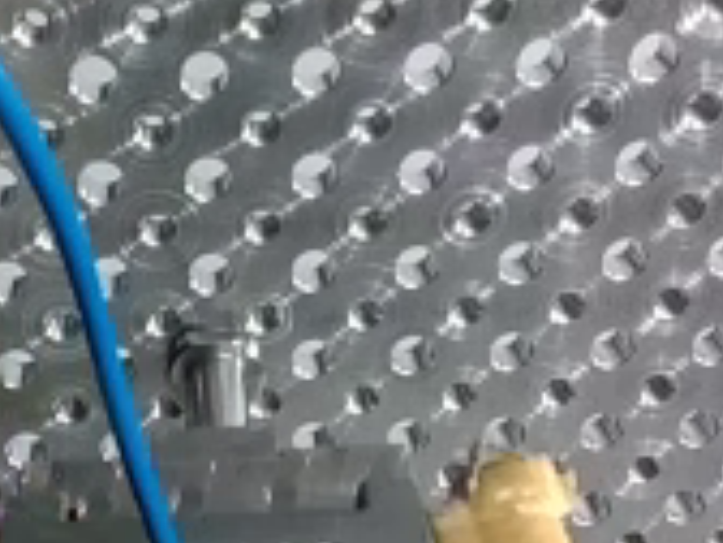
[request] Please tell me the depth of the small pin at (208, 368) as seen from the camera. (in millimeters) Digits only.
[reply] 246
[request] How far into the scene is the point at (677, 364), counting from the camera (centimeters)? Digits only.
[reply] 27.2
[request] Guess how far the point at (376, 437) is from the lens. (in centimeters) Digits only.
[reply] 27.1
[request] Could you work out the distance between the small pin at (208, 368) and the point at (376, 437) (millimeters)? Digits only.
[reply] 44
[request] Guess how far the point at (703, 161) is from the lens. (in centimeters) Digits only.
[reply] 25.2
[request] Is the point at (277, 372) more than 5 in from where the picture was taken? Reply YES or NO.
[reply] YES
